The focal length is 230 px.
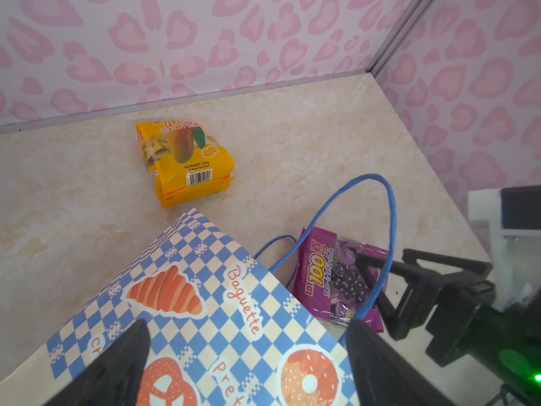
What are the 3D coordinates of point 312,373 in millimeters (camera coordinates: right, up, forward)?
(29, -116, 170)

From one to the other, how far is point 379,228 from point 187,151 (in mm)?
415

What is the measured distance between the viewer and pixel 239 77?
1.779 feet

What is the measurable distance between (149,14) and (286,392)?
1.665 feet

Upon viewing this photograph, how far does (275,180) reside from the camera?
1.581ft

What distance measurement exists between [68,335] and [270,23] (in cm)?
56.2

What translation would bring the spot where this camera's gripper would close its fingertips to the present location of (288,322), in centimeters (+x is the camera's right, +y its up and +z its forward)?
(2.3, -3.7, 8.6)

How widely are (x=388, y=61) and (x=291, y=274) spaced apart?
2.095ft

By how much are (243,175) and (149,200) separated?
0.186 metres

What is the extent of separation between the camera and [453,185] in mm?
638

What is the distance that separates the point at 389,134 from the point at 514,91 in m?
0.215

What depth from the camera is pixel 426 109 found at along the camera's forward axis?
642mm

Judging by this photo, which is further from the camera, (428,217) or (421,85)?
(421,85)

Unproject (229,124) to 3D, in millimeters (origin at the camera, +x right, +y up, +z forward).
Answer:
(-96, 165, 502)

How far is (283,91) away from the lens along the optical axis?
0.580m

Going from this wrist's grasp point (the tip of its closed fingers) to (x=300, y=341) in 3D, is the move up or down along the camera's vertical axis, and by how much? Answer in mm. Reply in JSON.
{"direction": "down", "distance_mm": 47}

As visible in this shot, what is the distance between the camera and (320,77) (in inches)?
25.53

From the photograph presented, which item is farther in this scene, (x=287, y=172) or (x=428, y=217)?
(x=428, y=217)

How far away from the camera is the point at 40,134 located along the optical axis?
1.262ft

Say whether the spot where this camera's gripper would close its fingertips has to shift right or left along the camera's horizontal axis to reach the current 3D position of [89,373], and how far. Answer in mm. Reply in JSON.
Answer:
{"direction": "left", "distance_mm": 42}

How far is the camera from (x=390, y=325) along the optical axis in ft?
0.720

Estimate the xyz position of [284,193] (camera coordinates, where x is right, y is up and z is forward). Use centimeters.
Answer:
(2.6, 1.9, 47.7)

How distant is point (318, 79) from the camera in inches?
25.25

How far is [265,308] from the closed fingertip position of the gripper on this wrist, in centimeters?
9.5

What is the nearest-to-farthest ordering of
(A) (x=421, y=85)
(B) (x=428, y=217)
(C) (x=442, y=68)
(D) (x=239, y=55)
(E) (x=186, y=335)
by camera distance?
(E) (x=186, y=335) < (D) (x=239, y=55) < (B) (x=428, y=217) < (C) (x=442, y=68) < (A) (x=421, y=85)

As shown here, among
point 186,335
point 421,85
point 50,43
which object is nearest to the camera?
point 186,335

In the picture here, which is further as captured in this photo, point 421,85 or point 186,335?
point 421,85
